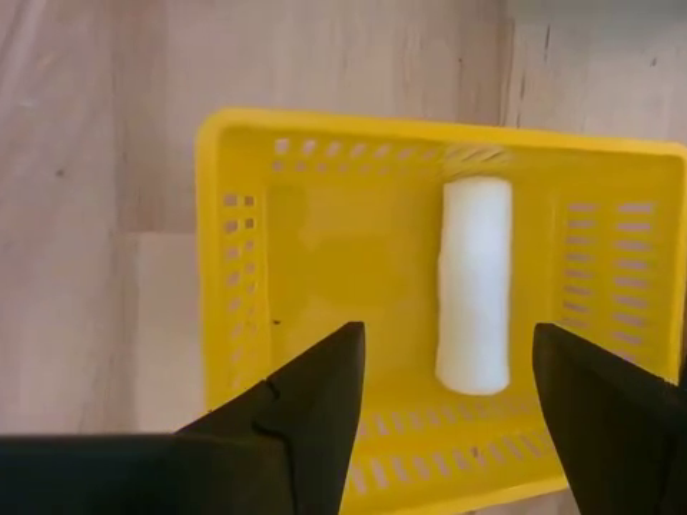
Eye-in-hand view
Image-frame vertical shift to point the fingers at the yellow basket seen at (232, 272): up
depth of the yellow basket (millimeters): 118
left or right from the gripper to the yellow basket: left
